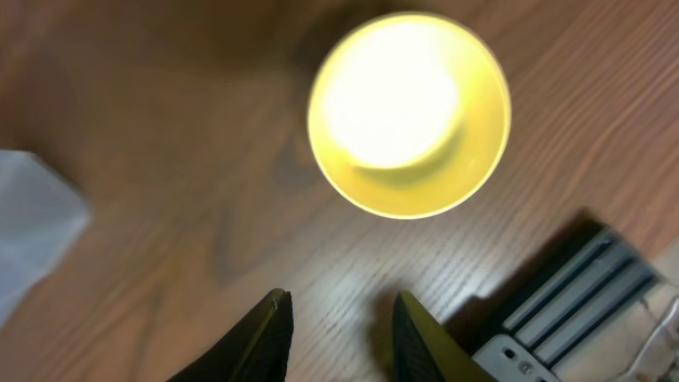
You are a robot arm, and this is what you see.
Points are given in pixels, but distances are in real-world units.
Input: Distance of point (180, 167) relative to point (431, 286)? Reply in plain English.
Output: The distance of point (431, 286) from point (180, 167) is about 0.214 m.
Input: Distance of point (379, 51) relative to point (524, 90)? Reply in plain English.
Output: The distance of point (524, 90) from point (379, 51) is about 0.109 m.
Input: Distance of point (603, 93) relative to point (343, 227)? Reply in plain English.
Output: The distance of point (343, 227) from point (603, 93) is about 0.211 m.
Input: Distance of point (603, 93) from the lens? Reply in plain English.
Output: The distance between the camera and point (603, 93) comes out to 0.249 m.
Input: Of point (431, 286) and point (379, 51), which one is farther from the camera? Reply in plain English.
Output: Between point (431, 286) and point (379, 51), the one that lies farther from the camera is point (431, 286).
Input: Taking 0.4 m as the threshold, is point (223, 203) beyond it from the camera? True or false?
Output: False.
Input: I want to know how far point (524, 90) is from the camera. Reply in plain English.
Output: In this image, the depth of point (524, 90) is roughly 0.250 m.
